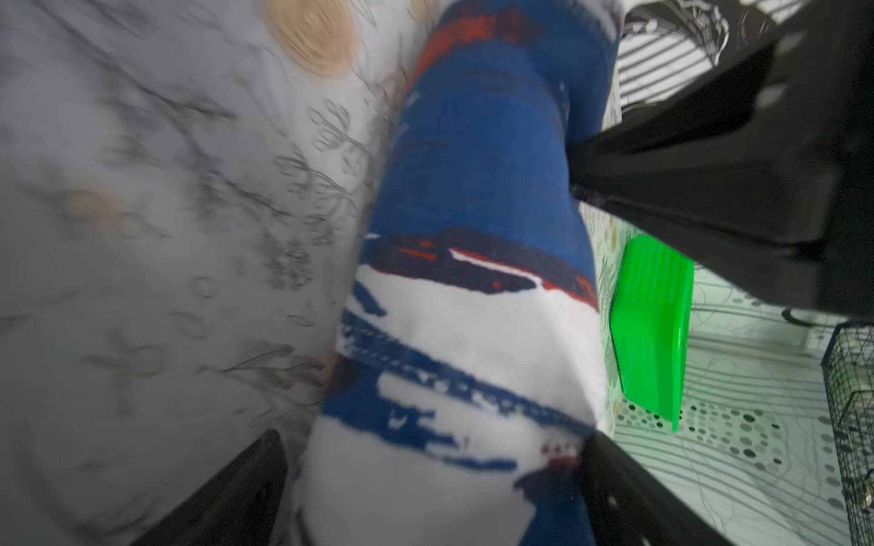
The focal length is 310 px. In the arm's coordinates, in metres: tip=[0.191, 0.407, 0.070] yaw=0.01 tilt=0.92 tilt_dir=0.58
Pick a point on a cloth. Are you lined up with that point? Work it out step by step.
Cloth: at (465, 401)
Where the gripper would land if lowered vertically: (435, 447)
Offset right in the picture ≈ -0.007 m, ignoring height (the point only appears right of the landing spot because of the viewpoint)
Offset up in the picture ≈ 0.020 m
Picture right, in the arm's axes = (cos(yaw), sin(yaw)) = (cos(0.01), sin(0.01)) = (1.000, 0.010)
Picture up, in the arm's axes = (-sin(yaw), cos(yaw)) = (-0.010, 1.000)
Move = offset right × picture right + offset up × picture up = -0.007 × (1.000, 0.010) + 0.020 × (-0.010, 1.000) = (-0.007, 0.020) m
New position = tip + move = (0.191, 0.407) + (-0.007, 0.020) = (0.184, 0.427) m
Distance to move = √((-0.007)² + 0.020²) = 0.021 m
Lined up (within 0.02 m)? 0.021 ≥ 0.02, so no
